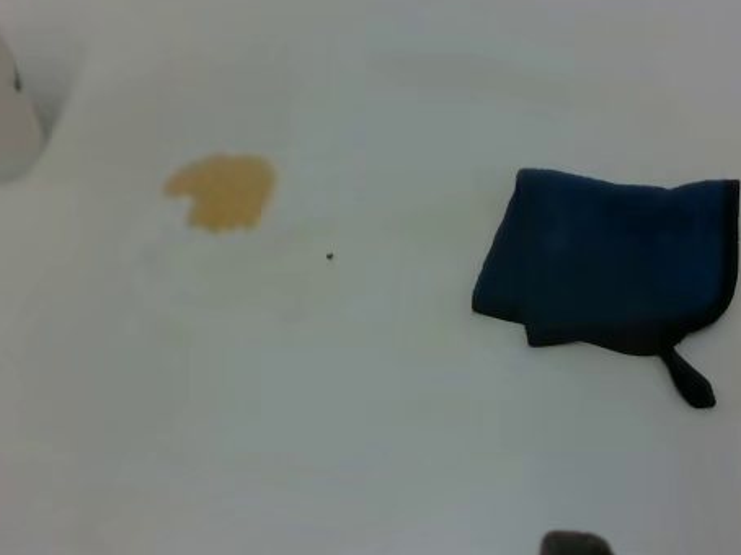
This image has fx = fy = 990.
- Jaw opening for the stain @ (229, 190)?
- Just about 0.068 m.
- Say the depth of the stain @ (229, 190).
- The depth is 0.621 m.
